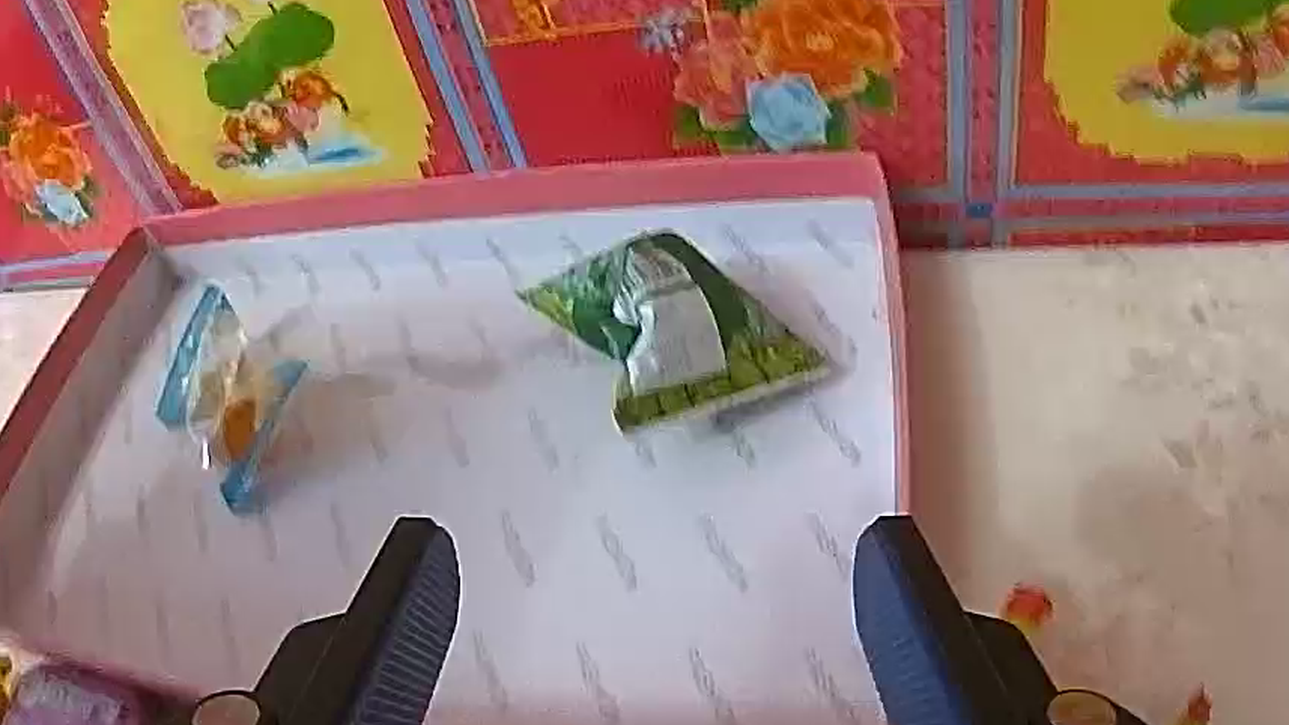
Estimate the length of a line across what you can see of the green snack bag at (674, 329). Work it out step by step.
Physical span ~ 5.2 cm
Edges: (613, 247), (733, 407)
Apparent span = sqrt((733 - 613)**2 + (407 - 247)**2) = 200 px
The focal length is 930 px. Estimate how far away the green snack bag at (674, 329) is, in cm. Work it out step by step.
Depth = focal length * physical span / apparent span = 930 * 5.2 / 200 = 24.2 cm
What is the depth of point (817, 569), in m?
0.21
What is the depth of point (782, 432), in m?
0.24
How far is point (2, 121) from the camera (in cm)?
29.7
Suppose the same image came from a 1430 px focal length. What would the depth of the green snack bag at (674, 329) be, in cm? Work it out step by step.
Depth = focal length * physical span / apparent span = 1430 * 5.2 / 200 = 37.2 cm
